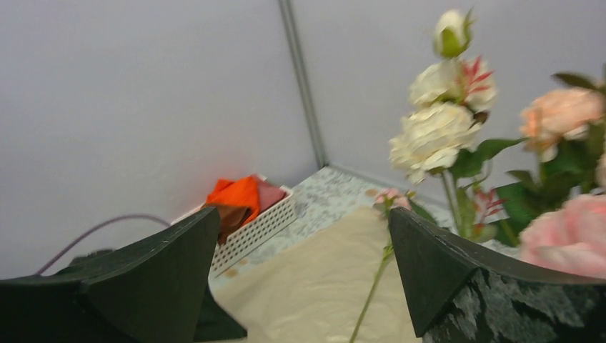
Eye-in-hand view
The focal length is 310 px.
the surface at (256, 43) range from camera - 85.0 centimetres
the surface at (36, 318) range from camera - 5.2 centimetres
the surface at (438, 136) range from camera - 23.5 centimetres
